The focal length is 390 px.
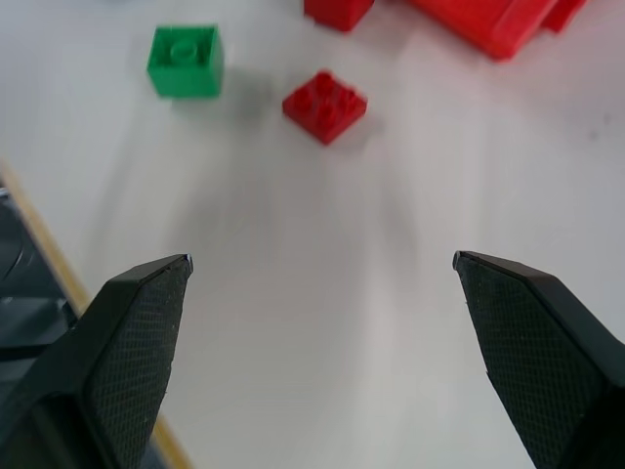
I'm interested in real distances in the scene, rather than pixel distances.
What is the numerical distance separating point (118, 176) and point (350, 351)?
14.2 centimetres

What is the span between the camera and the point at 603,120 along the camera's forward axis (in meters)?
0.201

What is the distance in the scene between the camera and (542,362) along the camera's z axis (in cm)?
6.8

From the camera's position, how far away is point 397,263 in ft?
0.557

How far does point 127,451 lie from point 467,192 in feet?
0.558

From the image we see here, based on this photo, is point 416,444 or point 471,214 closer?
point 416,444

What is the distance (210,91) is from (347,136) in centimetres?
7.5

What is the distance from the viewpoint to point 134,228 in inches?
7.15

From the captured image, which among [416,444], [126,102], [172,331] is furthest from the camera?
[126,102]

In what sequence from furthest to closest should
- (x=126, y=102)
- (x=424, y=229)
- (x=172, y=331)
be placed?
(x=126, y=102) > (x=424, y=229) > (x=172, y=331)

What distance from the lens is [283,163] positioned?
0.638 ft

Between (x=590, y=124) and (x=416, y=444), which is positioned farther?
(x=590, y=124)

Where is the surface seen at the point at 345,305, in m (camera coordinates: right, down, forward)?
(0.016, 0.030, 0.162)

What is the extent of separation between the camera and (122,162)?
198mm

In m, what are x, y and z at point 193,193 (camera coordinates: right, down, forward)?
(-0.055, -0.019, 0.189)

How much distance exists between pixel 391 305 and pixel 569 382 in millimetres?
100

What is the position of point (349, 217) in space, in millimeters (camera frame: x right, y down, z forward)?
(20, -7, 180)

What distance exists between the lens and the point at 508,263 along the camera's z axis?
0.088m

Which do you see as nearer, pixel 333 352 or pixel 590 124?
pixel 333 352

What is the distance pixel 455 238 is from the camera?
174 mm

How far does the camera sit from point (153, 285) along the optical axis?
7.9 cm

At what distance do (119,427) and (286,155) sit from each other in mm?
153

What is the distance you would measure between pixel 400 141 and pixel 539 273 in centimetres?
13.3
